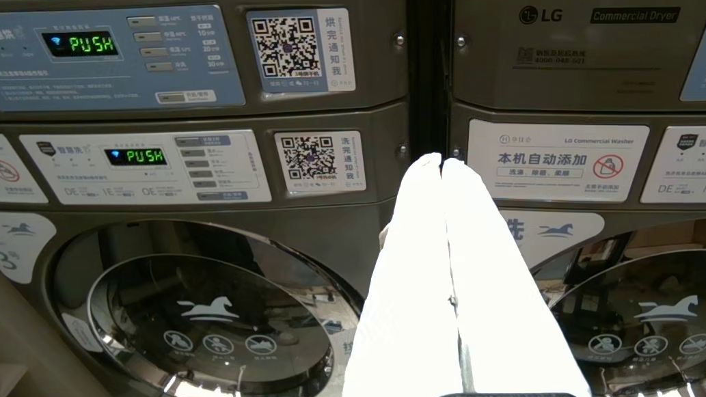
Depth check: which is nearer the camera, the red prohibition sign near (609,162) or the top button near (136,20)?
the top button
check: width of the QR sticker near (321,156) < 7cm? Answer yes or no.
no
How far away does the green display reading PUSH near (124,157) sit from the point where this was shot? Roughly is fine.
about 55cm
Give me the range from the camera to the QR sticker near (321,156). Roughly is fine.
about 55cm
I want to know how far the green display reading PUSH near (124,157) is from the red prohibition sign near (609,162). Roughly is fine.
about 58cm
